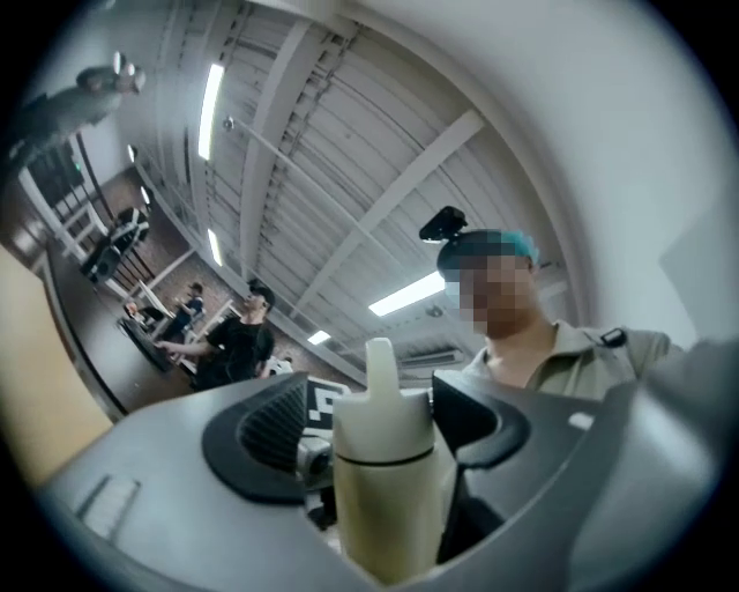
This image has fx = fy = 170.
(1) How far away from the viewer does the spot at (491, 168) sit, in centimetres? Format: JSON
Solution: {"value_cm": 111}
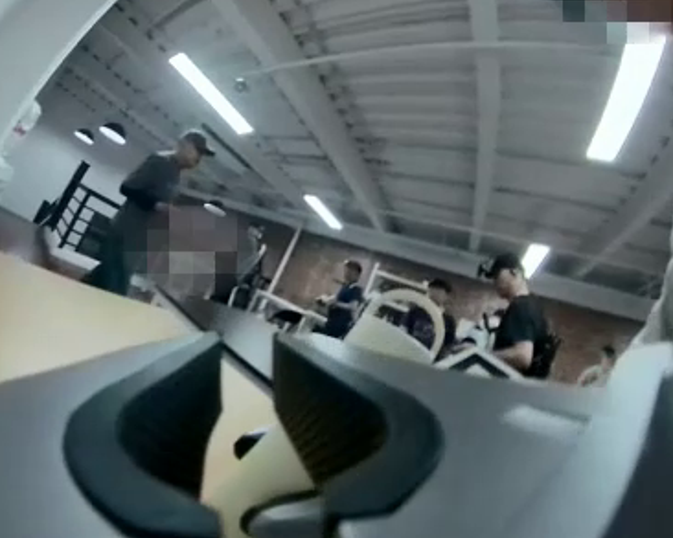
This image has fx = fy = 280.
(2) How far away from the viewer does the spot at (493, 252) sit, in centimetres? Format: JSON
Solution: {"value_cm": 435}
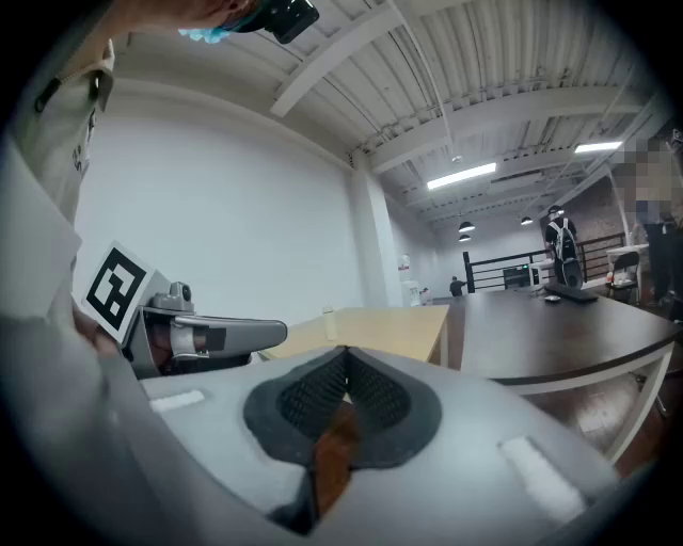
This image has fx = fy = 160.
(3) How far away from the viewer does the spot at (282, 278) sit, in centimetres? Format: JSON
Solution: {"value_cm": 116}
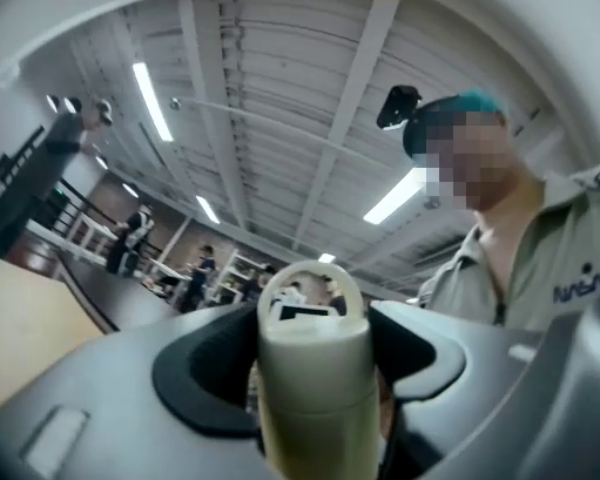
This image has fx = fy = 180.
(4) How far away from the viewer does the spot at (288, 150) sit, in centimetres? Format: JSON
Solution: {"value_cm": 219}
